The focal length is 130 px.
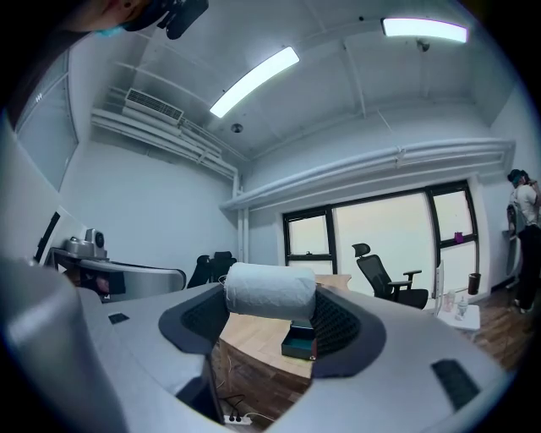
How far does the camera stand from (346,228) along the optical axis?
1931mm

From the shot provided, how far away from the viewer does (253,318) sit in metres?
0.613

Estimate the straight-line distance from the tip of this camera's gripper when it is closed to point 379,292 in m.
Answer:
1.700

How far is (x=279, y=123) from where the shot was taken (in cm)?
202.3

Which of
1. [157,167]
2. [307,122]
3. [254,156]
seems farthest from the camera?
[254,156]

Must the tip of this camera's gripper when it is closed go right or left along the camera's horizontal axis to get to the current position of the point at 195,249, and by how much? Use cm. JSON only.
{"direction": "left", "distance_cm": 133.1}

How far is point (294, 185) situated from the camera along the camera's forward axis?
1797mm

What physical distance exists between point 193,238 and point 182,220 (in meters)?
0.365

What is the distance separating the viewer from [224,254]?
2.355m

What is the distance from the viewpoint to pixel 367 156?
1.134m

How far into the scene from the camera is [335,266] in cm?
189.4

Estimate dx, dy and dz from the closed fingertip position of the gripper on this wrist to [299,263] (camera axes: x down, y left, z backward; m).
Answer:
(0.796, -0.548, -2.180)

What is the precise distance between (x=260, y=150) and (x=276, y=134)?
574 mm

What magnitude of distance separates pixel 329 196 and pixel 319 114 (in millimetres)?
1501

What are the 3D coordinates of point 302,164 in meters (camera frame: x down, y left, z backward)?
(-0.934, -0.540, -2.064)

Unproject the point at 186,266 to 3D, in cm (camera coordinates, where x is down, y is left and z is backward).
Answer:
(81.7, 142.6, -183.5)

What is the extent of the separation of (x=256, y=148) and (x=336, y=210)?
213.2cm

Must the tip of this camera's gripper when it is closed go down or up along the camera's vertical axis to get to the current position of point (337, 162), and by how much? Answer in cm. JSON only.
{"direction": "up", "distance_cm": 71.2}

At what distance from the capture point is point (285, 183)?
5.796 ft

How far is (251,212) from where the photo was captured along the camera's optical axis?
276.2cm

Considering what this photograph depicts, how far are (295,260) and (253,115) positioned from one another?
2759mm

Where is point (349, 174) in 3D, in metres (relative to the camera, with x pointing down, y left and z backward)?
(-0.594, -1.064, -1.509)

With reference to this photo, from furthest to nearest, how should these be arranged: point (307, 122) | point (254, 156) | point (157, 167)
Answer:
point (254, 156), point (307, 122), point (157, 167)

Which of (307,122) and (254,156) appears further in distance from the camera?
(254,156)

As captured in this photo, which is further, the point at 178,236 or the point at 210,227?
the point at 210,227

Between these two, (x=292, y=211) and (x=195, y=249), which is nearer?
(x=195, y=249)

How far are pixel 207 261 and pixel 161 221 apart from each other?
1003 mm
